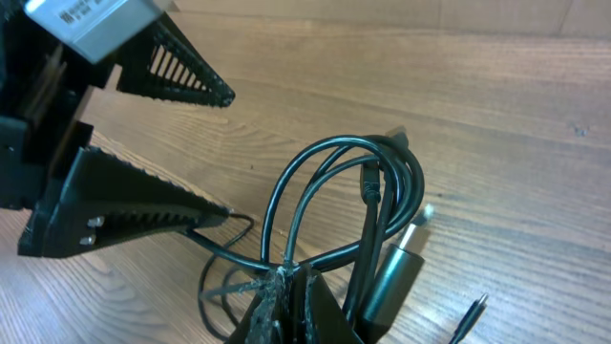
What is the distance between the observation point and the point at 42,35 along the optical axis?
0.125 m

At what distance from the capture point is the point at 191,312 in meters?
0.363

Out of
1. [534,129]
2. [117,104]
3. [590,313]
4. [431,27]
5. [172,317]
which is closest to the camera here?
[590,313]

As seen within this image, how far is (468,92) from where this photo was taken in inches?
15.34

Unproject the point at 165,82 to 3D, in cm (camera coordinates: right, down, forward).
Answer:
(-9.4, -6.0, 21.1)

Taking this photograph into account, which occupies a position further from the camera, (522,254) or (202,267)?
(202,267)

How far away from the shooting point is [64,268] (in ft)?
1.546

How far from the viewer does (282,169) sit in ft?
1.394

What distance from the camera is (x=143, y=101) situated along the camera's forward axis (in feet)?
2.104

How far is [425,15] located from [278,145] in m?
0.293

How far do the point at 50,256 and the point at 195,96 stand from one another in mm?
129

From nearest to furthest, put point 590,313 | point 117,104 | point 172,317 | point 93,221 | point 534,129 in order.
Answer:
point 93,221 < point 590,313 < point 534,129 < point 172,317 < point 117,104

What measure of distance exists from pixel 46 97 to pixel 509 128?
405 millimetres

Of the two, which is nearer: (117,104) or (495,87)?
(495,87)

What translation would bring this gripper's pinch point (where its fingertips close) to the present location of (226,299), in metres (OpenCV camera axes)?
(-0.088, 0.114, 0.262)

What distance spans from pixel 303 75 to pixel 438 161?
26.7 centimetres

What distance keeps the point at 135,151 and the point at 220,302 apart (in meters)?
0.349

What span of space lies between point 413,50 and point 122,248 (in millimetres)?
520

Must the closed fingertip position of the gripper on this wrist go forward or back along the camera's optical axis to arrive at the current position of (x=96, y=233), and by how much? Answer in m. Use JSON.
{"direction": "forward", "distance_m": 0.047}

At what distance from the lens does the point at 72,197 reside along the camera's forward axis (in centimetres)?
10.8

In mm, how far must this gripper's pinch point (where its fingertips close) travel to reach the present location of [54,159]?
112

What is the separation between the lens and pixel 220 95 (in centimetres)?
21.7

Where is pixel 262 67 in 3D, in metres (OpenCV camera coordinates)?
(-0.074, -0.187, 0.562)

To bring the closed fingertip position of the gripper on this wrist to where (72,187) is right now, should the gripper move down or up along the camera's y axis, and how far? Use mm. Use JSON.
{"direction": "up", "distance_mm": 29}

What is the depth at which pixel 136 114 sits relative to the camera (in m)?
0.628

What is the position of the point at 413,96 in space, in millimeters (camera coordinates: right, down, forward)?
(149, -100, 415)

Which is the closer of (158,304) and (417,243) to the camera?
(417,243)
